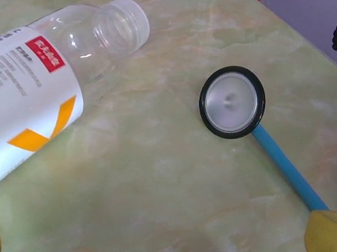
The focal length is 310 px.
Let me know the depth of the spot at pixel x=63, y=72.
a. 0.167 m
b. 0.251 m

a.

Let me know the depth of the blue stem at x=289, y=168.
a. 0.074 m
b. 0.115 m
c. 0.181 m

c.

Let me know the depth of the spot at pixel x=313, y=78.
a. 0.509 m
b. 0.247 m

b.

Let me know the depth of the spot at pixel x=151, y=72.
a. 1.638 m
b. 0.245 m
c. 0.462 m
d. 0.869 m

b.

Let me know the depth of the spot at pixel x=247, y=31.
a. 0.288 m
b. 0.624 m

a.

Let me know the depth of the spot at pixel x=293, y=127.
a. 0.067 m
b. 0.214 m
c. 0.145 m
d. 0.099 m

b.

